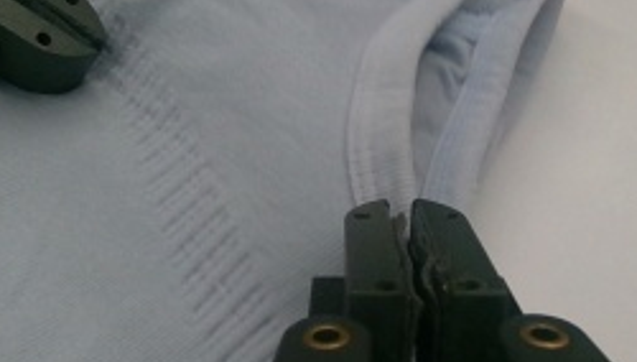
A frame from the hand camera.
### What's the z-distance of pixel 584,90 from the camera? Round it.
22 cm.

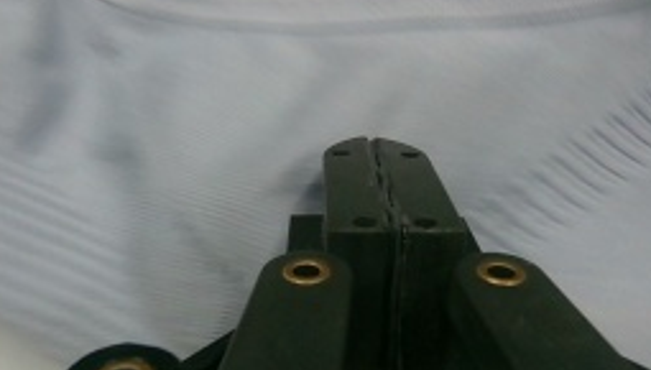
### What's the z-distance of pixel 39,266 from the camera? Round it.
12 cm.

